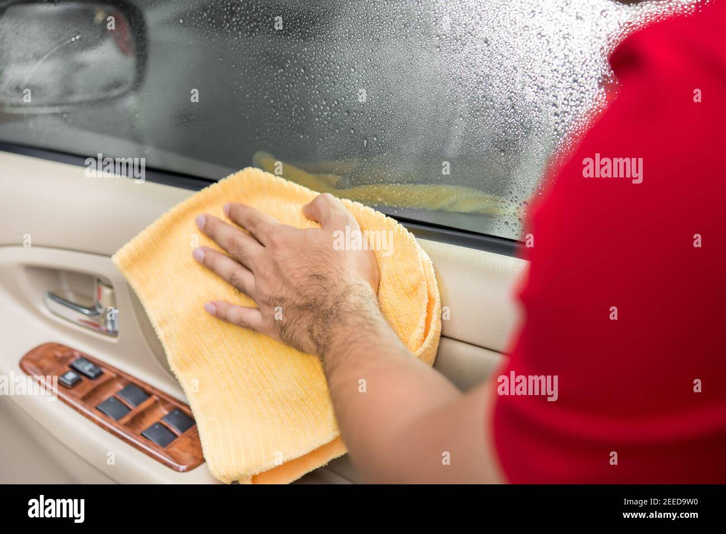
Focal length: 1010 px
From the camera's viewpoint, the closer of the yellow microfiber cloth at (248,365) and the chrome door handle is the yellow microfiber cloth.
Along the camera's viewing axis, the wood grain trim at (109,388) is 97.1 cm out.
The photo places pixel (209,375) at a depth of 86.0 cm.
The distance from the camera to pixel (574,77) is 77.2 cm.
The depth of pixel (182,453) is 89.7 cm.
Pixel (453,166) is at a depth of 83.2 cm.
